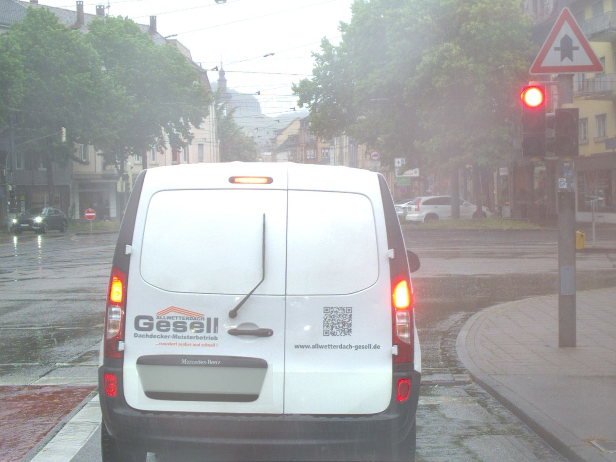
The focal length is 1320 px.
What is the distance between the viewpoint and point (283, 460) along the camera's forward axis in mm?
6794

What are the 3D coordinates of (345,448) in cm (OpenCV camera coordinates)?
(19, 111, 676)

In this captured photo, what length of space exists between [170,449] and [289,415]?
25.0 inches

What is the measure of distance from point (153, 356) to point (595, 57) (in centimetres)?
916

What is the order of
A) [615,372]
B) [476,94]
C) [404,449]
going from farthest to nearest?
1. [476,94]
2. [615,372]
3. [404,449]

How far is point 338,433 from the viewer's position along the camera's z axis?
22.2 feet

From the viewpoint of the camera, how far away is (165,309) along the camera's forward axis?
22.7 feet

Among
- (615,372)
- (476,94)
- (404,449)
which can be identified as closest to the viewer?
(404,449)

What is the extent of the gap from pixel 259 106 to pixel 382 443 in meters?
1.84

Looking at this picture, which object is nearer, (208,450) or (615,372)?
(208,450)

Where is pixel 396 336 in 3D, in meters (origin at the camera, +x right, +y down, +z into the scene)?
(0.46, 0.54, 6.86)

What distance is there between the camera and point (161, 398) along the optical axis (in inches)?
266

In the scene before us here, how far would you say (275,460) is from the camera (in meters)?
6.81

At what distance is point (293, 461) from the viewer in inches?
267

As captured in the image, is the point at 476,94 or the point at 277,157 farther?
the point at 476,94

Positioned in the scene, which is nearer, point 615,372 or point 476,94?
point 615,372

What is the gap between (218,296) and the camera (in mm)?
6854

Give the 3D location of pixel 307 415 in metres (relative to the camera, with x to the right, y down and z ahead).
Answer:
(0.00, 0.95, 6.82)

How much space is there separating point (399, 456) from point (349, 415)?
0.34 meters

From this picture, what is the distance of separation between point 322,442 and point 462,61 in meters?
55.3

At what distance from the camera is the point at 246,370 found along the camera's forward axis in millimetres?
6849

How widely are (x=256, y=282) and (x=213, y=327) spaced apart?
323 mm

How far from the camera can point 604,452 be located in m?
8.22
